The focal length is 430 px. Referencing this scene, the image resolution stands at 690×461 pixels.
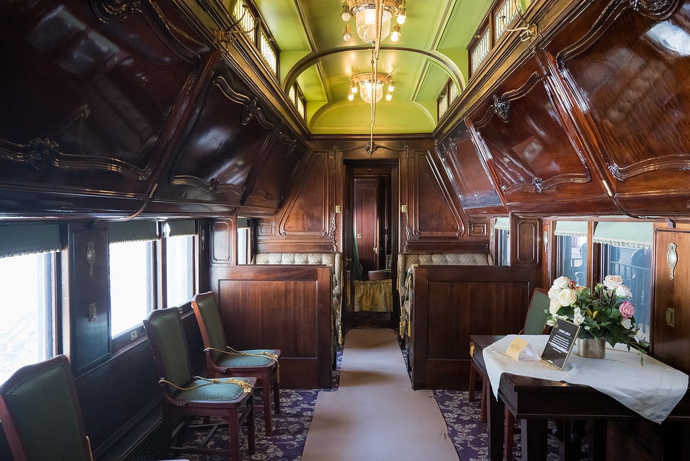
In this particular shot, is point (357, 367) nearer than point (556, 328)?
No

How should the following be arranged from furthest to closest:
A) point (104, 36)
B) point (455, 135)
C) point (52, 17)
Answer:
point (455, 135), point (104, 36), point (52, 17)

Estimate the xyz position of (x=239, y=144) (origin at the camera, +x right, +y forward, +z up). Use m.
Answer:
(-0.73, 3.02, 0.60)

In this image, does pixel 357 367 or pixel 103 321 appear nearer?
pixel 103 321

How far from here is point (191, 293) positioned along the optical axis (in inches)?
151

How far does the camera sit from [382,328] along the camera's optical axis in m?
6.16

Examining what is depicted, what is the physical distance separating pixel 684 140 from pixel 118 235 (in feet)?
9.08

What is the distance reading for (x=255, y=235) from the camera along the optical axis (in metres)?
5.35

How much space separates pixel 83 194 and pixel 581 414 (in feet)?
7.42

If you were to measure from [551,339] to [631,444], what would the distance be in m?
0.78

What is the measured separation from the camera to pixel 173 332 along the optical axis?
264 centimetres

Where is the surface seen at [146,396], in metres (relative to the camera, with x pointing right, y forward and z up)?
(-1.33, 2.88, -1.11)

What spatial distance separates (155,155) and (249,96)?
0.83 meters

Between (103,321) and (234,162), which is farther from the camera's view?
(234,162)

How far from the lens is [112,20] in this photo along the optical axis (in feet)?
4.45

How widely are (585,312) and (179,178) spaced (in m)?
2.24

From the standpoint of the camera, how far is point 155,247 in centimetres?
318

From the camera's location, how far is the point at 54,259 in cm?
216

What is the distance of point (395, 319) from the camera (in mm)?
6102

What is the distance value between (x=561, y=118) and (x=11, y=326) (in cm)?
268

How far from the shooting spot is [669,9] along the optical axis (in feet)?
4.00

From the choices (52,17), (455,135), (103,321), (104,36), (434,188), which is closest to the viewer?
(52,17)

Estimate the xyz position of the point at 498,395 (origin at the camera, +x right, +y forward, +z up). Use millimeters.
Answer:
(790, 2221, -849)
